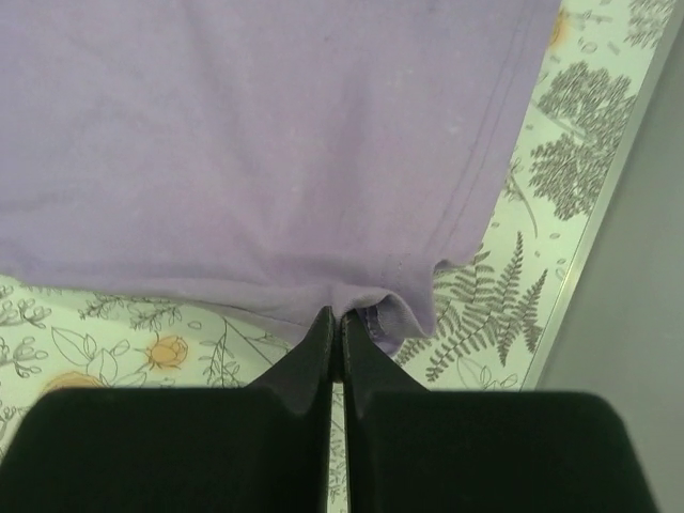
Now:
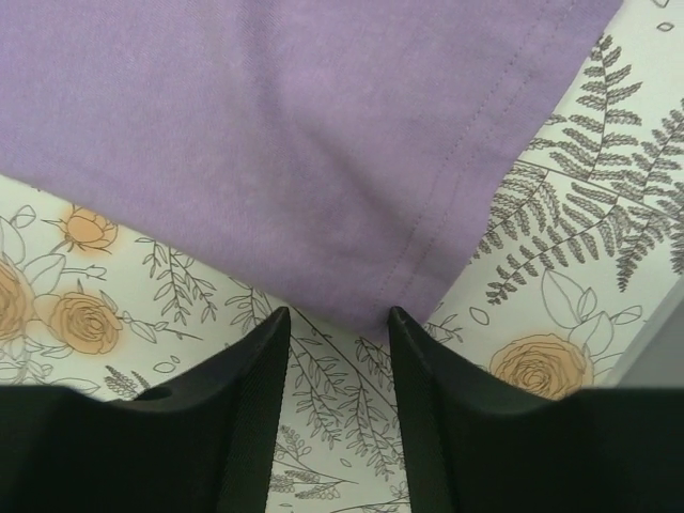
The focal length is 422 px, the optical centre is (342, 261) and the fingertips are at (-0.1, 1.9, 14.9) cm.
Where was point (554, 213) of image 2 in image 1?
[457, 322]
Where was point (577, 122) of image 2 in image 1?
[462, 272]
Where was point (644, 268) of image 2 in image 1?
[513, 351]
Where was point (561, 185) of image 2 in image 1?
[459, 306]
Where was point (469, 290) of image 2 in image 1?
[414, 373]
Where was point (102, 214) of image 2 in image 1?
[177, 339]
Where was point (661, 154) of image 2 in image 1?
[507, 286]
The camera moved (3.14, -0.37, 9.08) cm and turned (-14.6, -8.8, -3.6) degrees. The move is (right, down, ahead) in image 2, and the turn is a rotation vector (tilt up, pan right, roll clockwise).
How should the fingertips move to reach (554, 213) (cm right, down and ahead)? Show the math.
In image 1: (457, 322)
Lens distortion: small
With the camera's turn undone = (457, 322) rotated by (14.6, 8.8, 3.6) degrees = (529, 224)
Disparity in x = 529 − 554 = -25 px
Pixels from centre = 529 − 342 = 187 px
Depth = (focal length × move right − pixels from centre × move ahead) ÷ disparity = (422 × 3.14 − 187 × 9.08) ÷ (-25) = (1325.08 − 1697.96) ÷ (-25) = -372.88 ÷ (-25) = 14.9 cm
Right of the camera = (x − centre x) × depth ÷ focal length = (554 − 342) × 14.9 ÷ 422 = 7.5 cm
Down from the camera = (y − centre y) × depth ÷ focal length = (213 − 261) × 14.9 ÷ 422 = -1.7 cm
From the fingertips = (right, down, depth) − fingertips = (7.5, -1.7, 14.9) − (-0.1, 1.9, 14.9) = (7.6, -3.6, 0.0) cm
If I closed now, would that point be between the fingertips? no
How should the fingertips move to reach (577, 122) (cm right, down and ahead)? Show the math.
In image 1: (462, 272)
Lens distortion: small
With the camera's turn undone = (462, 272) rotated by (14.6, 8.8, 3.6) degrees = (543, 170)
Disparity in y = 170 − 122 = 48 px
Pixels from centre = 170 − 261 = -91 px
Depth = (focal length × move down − pixels from centre × move ahead) ÷ disparity = (422 × (-0.37) − (-91) × 9.08) ÷ 48 = (-156.14 − (-826.28)) ÷ 48 = 670.14 ÷ 48 = 14.0 cm
Right of the camera = (x − centre x) × depth ÷ focal length = (577 − 342) × 14.0 ÷ 422 = 7.8 cm
Down from the camera = (y − centre y) × depth ÷ focal length = (122 − 261) × 14.0 ÷ 422 = -4.6 cm
From the fingertips = (right, down, depth) − fingertips = (7.8, -4.6, 14.0) − (-0.1, 1.9, 14.9) = (7.9, -6.5, -0.9) cm
If I closed now, would that point be between the fingertips? no
